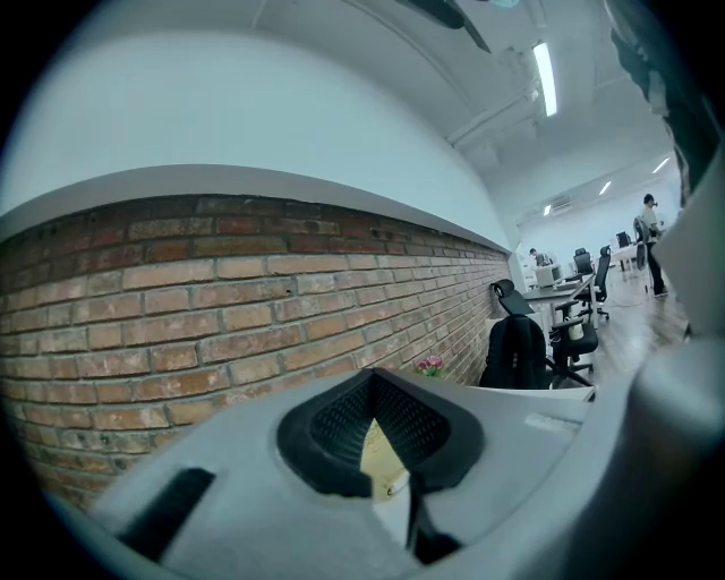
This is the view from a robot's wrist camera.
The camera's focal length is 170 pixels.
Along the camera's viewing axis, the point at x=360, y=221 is 598 mm out.
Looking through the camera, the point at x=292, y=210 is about 450 mm away.
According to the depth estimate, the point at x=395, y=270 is 651 mm from the camera.
